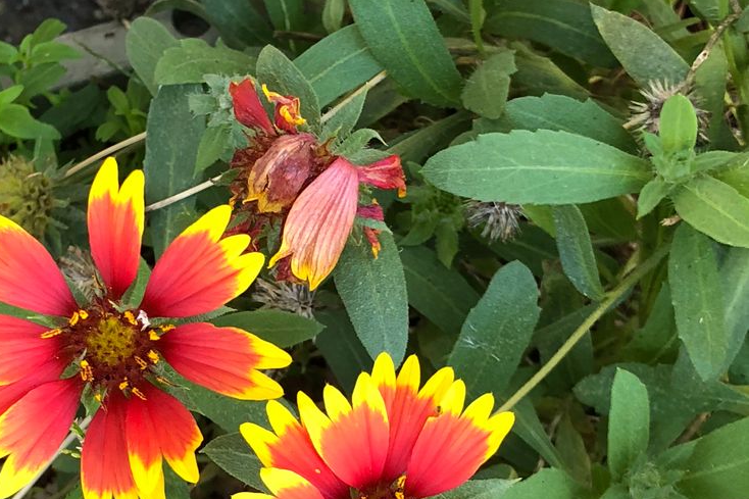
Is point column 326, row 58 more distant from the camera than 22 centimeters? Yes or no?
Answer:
Yes.
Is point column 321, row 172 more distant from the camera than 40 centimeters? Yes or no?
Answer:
No.
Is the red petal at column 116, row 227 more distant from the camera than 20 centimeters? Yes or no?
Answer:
Yes.
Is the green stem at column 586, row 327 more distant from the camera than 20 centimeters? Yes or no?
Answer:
Yes.
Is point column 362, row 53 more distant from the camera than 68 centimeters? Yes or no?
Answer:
No.
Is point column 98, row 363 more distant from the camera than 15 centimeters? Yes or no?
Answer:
Yes.
